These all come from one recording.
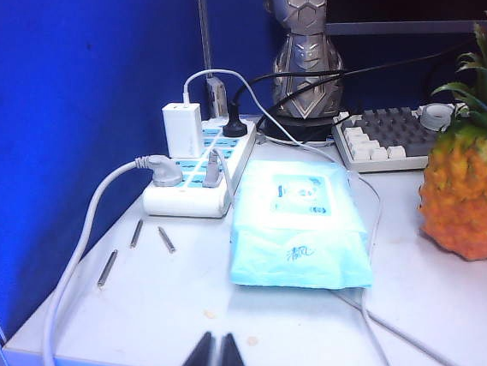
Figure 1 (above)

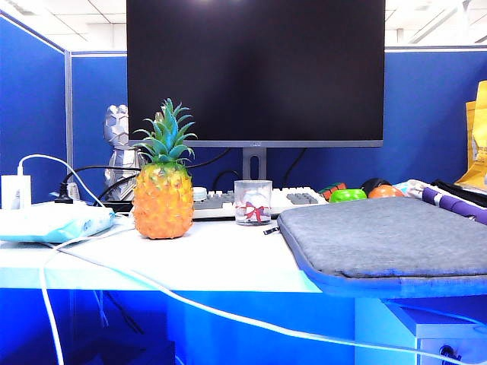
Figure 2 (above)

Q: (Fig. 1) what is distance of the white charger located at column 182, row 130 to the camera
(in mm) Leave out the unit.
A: 519
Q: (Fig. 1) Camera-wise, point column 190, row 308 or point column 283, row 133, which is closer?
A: point column 190, row 308
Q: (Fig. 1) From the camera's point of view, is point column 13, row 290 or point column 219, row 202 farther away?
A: point column 219, row 202
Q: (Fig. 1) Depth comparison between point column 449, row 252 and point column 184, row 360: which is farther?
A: point column 449, row 252
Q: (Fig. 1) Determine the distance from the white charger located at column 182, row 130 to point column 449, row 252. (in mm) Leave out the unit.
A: 345
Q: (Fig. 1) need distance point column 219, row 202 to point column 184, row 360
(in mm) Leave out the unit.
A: 190
